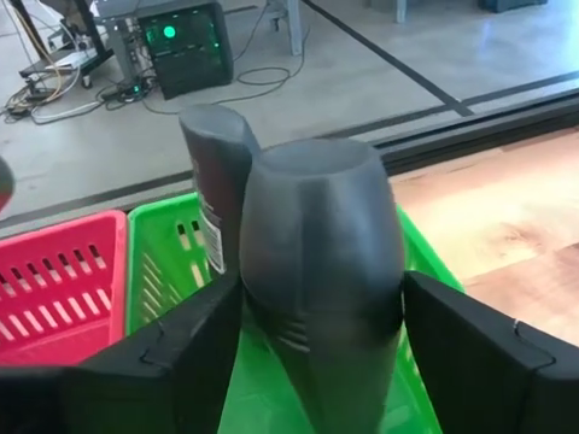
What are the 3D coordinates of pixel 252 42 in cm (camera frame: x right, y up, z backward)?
(-29.8, 141.3, -317.1)

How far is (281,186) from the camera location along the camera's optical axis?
0.283 feet

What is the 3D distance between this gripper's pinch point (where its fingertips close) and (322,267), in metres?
0.025

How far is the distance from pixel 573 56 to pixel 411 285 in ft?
9.702

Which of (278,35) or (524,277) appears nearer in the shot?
(524,277)

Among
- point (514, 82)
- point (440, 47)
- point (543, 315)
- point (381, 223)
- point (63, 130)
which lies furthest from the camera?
point (440, 47)

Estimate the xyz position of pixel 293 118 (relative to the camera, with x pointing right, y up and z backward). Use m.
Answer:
(0.023, 0.543, -2.167)

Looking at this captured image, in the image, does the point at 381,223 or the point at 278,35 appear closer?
the point at 381,223

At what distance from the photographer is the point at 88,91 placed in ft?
9.571

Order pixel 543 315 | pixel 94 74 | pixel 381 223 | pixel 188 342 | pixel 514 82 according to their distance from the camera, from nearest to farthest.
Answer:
pixel 188 342
pixel 381 223
pixel 543 315
pixel 514 82
pixel 94 74

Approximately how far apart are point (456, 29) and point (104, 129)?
8.476 ft

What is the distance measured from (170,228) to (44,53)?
12.531ft

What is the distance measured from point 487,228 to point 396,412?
4.89 inches

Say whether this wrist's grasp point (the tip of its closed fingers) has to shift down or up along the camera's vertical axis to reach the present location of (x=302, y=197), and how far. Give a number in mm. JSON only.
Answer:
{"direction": "up", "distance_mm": 24}

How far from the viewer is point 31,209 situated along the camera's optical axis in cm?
185.7

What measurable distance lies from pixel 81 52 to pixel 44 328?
12.064ft

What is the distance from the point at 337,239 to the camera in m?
0.085

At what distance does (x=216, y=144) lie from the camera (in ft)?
0.358

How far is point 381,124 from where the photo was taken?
2004 millimetres

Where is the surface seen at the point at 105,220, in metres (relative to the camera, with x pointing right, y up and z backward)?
(-0.082, -0.001, -0.174)

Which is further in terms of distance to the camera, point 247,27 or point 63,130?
point 247,27

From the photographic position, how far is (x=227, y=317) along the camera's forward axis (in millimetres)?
87

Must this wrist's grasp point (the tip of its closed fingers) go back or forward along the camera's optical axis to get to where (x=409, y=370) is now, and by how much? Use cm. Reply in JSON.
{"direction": "forward", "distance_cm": 4.8}

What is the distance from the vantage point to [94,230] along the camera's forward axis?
17.4cm

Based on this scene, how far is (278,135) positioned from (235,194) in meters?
1.983

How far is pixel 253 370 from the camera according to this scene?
17.5cm

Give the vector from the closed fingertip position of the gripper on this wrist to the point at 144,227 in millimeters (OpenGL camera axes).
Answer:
(-76, 15, -65)
